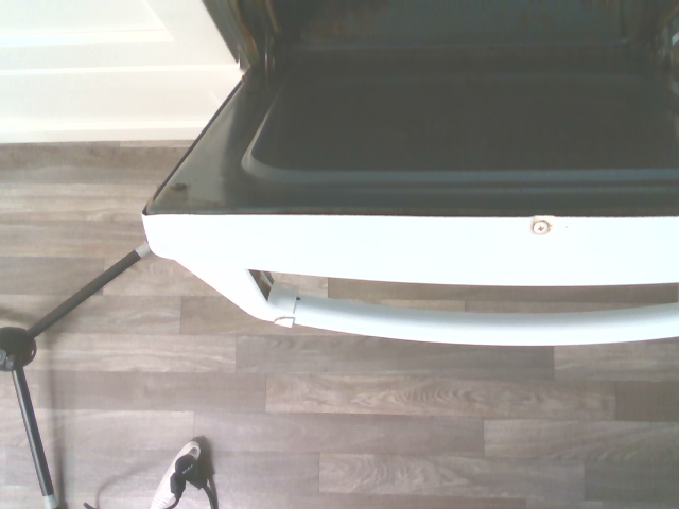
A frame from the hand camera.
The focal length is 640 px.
The spot at pixel x=146, y=383 — depth?
approximately 1.104 metres

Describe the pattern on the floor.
wood-grain planks

Could you figure out which of the spot at pixel x=511, y=405 and the handle @ x=476, y=325 is farther away?
the spot at pixel x=511, y=405

I want to know how far the spot at pixel x=642, y=440 is from the camera.
approximately 1.070 metres

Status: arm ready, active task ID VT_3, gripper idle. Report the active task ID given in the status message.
VT_3

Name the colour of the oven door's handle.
white

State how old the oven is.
The photo can't show how old the oven is.

